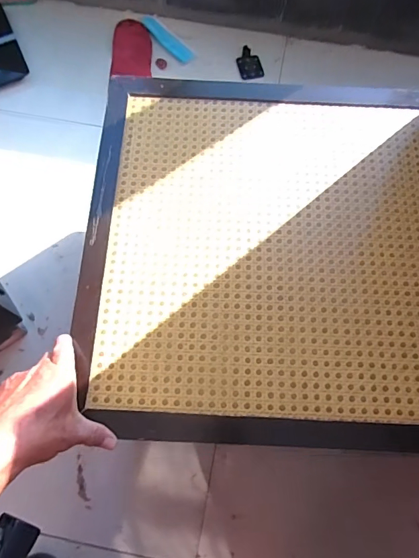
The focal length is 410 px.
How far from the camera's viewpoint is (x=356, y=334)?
48.5 centimetres

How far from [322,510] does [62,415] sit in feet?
1.679

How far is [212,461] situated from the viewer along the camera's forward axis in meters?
0.709

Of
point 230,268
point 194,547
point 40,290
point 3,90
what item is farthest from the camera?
point 3,90

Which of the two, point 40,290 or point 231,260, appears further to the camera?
point 40,290

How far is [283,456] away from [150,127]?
573 millimetres

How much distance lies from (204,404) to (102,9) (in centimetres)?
103.4

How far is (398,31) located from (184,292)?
881mm

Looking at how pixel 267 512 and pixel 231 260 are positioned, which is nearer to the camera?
pixel 231 260

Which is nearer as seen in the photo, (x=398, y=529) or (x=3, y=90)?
(x=398, y=529)

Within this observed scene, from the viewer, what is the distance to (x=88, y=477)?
2.291 ft

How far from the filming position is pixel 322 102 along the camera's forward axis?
0.593 m

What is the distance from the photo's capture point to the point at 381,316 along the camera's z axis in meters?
0.493

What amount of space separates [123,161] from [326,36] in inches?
28.45

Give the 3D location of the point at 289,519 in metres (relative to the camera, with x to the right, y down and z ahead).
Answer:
(0.132, 0.399, 0.683)

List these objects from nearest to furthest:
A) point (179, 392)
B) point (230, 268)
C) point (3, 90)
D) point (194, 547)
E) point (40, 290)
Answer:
1. point (179, 392)
2. point (230, 268)
3. point (194, 547)
4. point (40, 290)
5. point (3, 90)

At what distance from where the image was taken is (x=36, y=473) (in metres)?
0.672

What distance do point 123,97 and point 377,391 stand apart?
0.512 meters

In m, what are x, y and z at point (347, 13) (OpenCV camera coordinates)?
(0.313, -0.603, 0.935)

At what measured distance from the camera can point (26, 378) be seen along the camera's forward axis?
0.401m

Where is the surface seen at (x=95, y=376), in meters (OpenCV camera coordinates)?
(-0.129, 0.111, 0.469)

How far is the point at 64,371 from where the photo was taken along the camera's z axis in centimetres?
41.9

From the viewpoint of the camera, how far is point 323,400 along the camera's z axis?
0.461 meters
